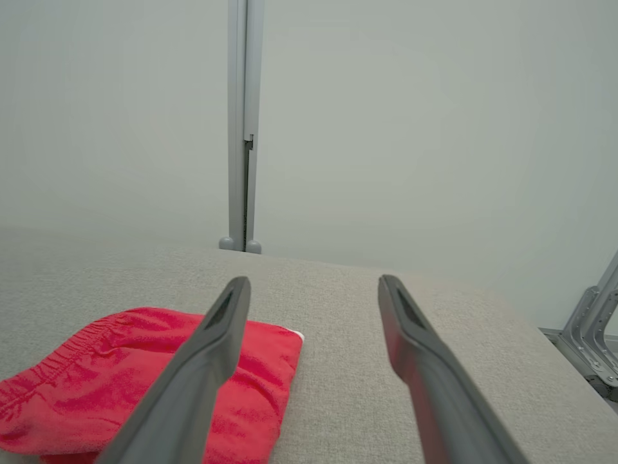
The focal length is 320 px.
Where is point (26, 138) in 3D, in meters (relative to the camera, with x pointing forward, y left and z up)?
(0.738, 0.681, 0.226)

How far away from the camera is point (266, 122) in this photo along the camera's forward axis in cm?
71.5

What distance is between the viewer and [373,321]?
0.363 m

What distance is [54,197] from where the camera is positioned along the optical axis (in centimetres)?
80.1

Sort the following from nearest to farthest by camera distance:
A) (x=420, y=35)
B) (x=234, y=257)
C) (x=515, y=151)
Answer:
(x=234, y=257)
(x=420, y=35)
(x=515, y=151)

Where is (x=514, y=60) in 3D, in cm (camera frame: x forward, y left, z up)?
(64.5, -42.5, 35.5)

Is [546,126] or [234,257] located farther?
[546,126]

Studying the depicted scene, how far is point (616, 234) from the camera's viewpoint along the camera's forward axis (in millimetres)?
799

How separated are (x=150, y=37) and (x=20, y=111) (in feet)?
1.220

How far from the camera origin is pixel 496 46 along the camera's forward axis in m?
0.636

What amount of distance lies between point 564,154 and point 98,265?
0.941 meters

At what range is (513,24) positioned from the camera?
0.619 metres

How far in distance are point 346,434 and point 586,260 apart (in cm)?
93.6

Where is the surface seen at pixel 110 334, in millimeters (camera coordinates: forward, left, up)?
(234, 149, -77)

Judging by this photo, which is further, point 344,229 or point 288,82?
point 344,229

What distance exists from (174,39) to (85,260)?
0.500 meters

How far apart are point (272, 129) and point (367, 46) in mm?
262

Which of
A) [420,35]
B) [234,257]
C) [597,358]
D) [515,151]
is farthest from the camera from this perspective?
[597,358]

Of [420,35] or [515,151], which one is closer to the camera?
[420,35]

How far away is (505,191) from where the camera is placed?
29.94 inches

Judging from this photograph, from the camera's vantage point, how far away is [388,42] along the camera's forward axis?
0.641 m

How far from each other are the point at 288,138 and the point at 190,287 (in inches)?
18.18

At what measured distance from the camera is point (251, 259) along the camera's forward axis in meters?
0.472
